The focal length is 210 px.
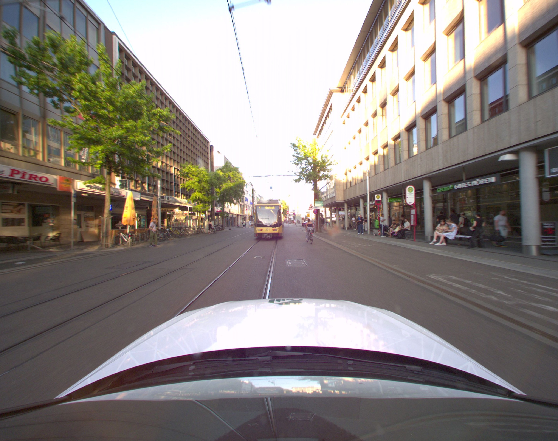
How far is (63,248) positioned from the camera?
468 inches

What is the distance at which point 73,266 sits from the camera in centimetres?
758

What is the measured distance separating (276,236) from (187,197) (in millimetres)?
21250

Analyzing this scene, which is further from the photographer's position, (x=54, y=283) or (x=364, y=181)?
(x=364, y=181)

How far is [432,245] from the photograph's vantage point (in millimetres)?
10380

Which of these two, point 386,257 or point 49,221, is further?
point 49,221

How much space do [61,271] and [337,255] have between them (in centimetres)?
993

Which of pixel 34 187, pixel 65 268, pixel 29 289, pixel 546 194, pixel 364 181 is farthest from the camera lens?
pixel 364 181

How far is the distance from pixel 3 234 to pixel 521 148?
23335 millimetres

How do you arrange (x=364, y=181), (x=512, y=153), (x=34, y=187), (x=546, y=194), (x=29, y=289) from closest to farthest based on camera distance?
1. (x=29, y=289)
2. (x=512, y=153)
3. (x=34, y=187)
4. (x=546, y=194)
5. (x=364, y=181)

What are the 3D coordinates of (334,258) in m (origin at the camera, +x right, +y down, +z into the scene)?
(2.06, 1.56, 8.32)

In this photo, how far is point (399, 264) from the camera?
7262 mm

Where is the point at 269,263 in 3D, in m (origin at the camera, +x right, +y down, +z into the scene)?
(-0.50, 1.58, 7.58)

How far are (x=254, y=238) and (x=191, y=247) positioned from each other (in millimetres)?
6917

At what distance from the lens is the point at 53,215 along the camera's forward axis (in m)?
13.4

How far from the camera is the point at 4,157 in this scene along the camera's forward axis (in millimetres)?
10685

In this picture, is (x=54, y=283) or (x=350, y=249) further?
(x=350, y=249)

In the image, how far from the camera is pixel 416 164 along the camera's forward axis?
13.0m

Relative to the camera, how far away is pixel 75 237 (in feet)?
47.1

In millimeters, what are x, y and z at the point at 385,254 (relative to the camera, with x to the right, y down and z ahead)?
(4496, 1519, 9172)

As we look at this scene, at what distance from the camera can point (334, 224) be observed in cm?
3726

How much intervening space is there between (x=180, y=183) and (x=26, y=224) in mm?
19134

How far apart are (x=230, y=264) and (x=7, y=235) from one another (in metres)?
12.8
